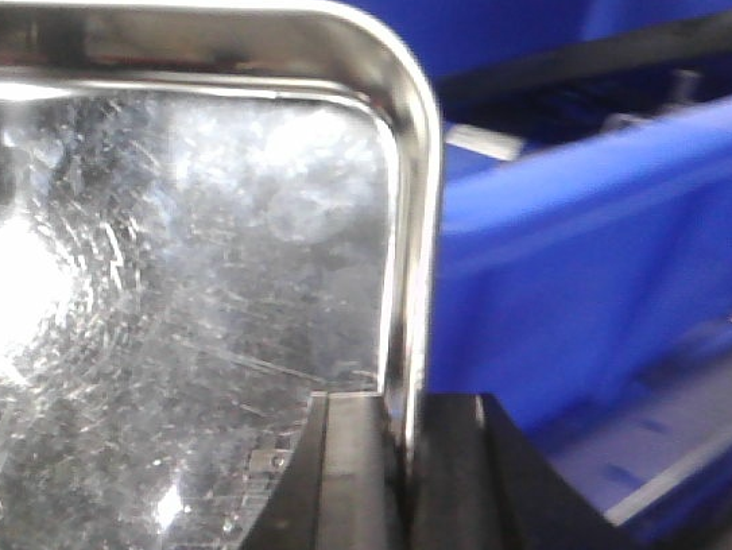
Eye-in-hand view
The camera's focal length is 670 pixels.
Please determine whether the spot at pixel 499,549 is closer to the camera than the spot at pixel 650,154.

Yes

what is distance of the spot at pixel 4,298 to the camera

145 mm

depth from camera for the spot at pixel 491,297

208 mm

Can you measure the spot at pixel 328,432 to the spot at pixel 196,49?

82 mm

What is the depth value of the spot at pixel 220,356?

137 mm

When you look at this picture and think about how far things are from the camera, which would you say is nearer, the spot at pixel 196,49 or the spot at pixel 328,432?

The spot at pixel 328,432

